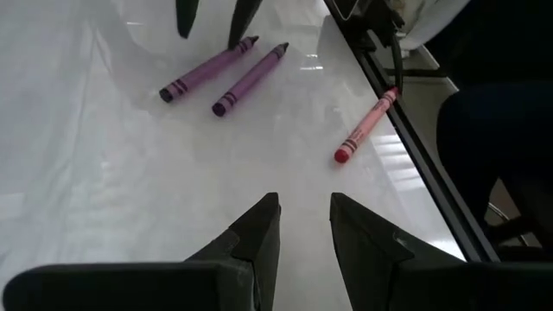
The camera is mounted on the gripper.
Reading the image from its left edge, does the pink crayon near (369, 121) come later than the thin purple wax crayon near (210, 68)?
yes
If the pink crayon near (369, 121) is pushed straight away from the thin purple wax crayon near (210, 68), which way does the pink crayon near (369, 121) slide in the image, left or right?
right
